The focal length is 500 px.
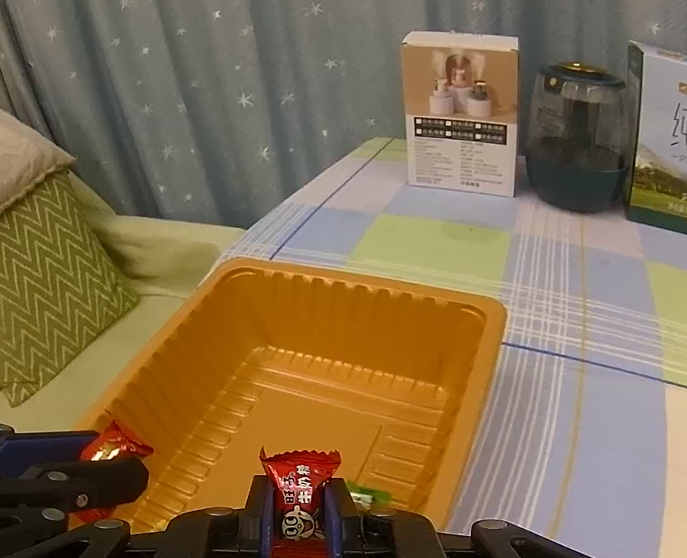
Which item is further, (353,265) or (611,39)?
(611,39)

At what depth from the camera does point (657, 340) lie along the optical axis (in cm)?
36.1

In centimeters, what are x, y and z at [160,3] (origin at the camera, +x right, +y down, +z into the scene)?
(-35.3, -58.9, 88.7)

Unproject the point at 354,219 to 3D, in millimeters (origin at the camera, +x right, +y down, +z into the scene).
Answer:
(13, -66, 561)

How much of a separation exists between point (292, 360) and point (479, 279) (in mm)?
185

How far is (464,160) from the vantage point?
0.584 meters

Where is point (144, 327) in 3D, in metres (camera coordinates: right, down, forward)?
(-0.414, 0.093, 0.995)

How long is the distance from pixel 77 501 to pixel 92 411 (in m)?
0.146

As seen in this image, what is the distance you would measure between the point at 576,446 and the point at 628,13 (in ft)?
1.876

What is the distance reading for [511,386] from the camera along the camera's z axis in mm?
342

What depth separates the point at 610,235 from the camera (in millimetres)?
500

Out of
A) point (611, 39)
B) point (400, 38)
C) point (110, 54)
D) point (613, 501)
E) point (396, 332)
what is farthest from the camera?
point (110, 54)

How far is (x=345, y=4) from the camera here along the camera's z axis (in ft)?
2.435

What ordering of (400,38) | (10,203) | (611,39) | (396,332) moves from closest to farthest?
(396,332)
(611,39)
(400,38)
(10,203)

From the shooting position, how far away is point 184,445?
1.043ft

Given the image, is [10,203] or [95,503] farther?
[10,203]

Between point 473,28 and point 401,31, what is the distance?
114mm

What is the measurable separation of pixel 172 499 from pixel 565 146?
51.7 cm

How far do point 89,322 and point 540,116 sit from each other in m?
0.909

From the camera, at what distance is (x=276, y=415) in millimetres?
337

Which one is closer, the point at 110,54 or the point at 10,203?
the point at 10,203

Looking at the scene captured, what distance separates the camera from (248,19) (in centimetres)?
80.1

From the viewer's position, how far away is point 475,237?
511mm
